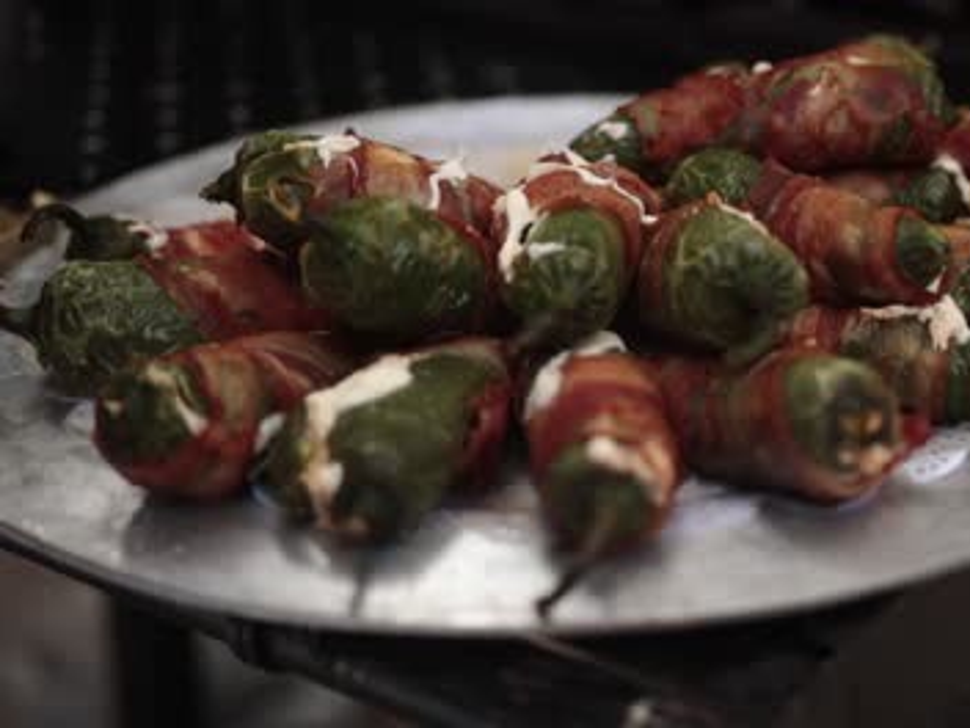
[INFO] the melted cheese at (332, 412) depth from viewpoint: 0.610 metres
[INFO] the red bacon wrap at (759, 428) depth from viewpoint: 0.617 metres
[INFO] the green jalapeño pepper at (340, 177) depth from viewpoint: 0.666 metres
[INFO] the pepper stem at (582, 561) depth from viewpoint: 0.585 metres
